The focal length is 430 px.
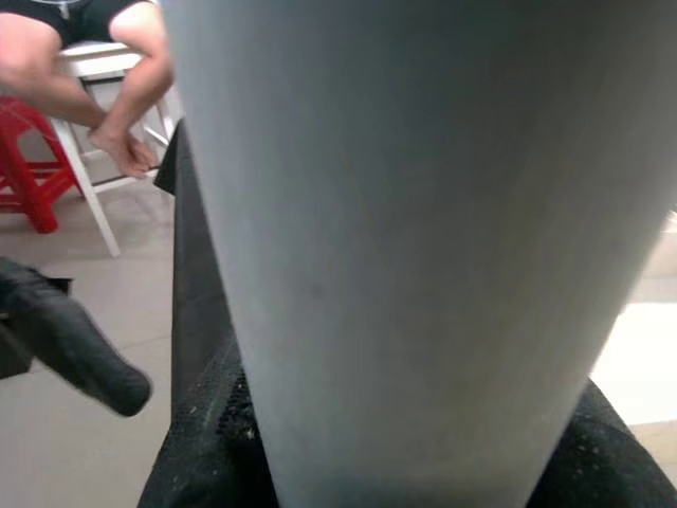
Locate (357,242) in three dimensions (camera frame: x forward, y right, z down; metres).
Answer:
(0.047, 0.002, -0.001)

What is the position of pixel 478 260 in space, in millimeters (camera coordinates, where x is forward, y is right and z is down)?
(47, 15, 1)

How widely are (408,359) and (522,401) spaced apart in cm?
1.8

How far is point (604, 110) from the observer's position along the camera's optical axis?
1.55 inches

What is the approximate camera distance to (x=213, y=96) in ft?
0.144

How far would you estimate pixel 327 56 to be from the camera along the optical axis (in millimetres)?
39

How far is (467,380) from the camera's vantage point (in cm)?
5.6

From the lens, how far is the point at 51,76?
0.929 meters

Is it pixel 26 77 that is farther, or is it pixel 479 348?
pixel 26 77

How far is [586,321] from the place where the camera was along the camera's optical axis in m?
0.052

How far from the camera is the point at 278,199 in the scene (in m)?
0.047

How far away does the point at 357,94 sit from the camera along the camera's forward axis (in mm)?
40

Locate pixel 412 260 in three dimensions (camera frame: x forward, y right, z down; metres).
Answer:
(0.047, 0.008, 0.001)

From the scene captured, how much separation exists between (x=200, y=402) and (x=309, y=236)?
0.034 m

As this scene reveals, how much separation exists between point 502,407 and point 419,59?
0.046 metres

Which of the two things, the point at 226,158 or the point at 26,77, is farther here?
the point at 26,77

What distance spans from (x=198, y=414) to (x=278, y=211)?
35 millimetres

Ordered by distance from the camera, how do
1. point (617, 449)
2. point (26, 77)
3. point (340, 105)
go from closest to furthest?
point (340, 105), point (617, 449), point (26, 77)

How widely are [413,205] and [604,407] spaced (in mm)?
49

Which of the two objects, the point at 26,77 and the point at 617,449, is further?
the point at 26,77

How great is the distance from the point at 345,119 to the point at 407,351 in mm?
29

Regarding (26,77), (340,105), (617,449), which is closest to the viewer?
(340,105)

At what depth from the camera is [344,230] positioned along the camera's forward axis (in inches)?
1.84
